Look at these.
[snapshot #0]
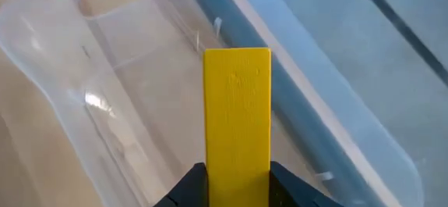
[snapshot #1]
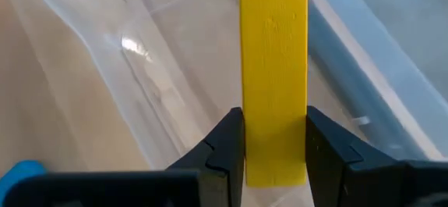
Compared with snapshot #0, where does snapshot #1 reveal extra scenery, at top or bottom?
bottom
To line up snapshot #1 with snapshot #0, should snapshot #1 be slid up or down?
down
